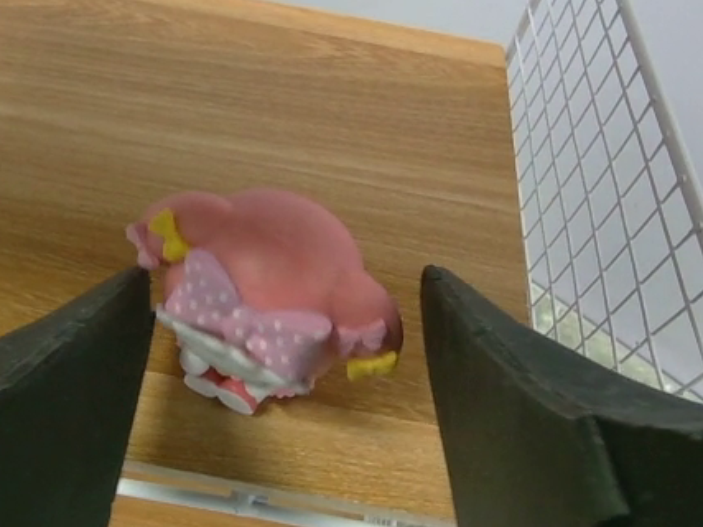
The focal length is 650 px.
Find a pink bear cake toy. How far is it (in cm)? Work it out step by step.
Location: (270, 295)
Edge pixels: (233, 195), (307, 392)
Apparent size = sqrt((307 - 233)^2 + (392 - 195)^2) = 210 px
Actual size ≈ 4.1 cm
Depth = focal length * actual size / apparent size = 650 * 4.1 / 210 = 12.7 cm
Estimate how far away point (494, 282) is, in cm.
19.2
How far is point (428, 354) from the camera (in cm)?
13.9
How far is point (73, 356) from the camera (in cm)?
10.1
